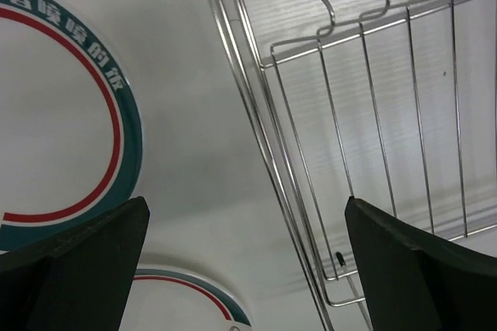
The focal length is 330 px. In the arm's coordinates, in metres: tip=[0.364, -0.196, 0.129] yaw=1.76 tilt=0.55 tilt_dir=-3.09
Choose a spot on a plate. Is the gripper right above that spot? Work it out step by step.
Plate: pixel (182, 319)
Where the gripper would land: (237, 138)
Error right in the image ≈ -0.058 m
Error up in the image ≈ -0.181 m
Image right, in the arm's axes = (cos(yaw), sin(yaw)) = (cos(1.76), sin(1.76)) = (-0.188, 0.982)
Image up, in the arm's axes = (-sin(yaw), cos(yaw)) = (-0.982, -0.188)
Move = error right × image right + error up × image up = -0.058 × (-0.188, 0.982) + (-0.181) × (-0.982, -0.188) = (0.189, -0.023) m
Target = tip + move = (0.364, -0.196) + (0.189, -0.023) = (0.553, -0.219) m
Distance to move = √(0.189² + (-0.023)²) = 0.190 m
Lined up (within 0.02 m)? 0.190 ≥ 0.02, so no
